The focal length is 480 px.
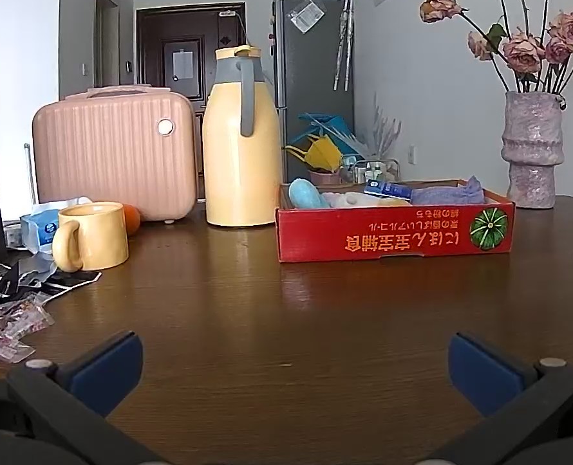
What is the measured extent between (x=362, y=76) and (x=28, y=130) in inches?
85.83

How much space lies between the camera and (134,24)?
4.514 meters

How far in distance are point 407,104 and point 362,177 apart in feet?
1.387

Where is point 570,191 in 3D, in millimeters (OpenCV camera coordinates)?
(694, -97, 1034)

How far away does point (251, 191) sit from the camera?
0.789 meters

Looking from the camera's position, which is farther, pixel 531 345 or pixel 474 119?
pixel 474 119

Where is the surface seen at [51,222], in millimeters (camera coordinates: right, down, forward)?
(-340, -12, 641)

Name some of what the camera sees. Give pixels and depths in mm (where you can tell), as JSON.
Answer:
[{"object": "yellow flask", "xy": [239, 145], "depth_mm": 768}, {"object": "purple cloth", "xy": [449, 193], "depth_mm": 697}, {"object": "blue packet", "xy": [388, 190]}, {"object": "red cardboard box", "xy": [394, 234], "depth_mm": 597}, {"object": "pink case", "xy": [112, 152], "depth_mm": 785}, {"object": "yellow mug", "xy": [91, 234], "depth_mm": 582}]

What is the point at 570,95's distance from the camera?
98.7cm

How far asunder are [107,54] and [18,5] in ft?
4.775

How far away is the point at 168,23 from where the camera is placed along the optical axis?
4562mm

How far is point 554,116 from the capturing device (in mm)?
820

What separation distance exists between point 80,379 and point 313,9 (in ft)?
11.164

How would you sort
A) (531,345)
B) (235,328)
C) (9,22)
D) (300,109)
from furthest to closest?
(300,109) > (9,22) > (235,328) > (531,345)

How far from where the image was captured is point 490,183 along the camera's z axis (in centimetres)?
147.3

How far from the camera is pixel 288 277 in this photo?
55.8 cm

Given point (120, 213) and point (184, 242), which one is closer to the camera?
point (120, 213)

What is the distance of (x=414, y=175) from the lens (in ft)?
7.183
